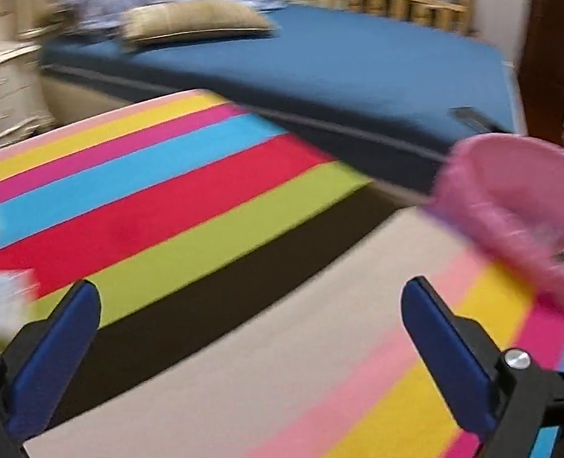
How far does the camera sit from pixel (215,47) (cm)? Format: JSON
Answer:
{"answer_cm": 110.4}
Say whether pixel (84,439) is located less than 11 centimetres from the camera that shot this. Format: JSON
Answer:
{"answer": false}
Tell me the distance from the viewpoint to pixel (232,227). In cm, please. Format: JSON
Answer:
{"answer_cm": 26.2}
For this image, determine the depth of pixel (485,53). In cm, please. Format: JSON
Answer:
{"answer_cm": 144.6}
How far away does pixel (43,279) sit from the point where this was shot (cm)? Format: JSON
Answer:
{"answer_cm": 20.6}
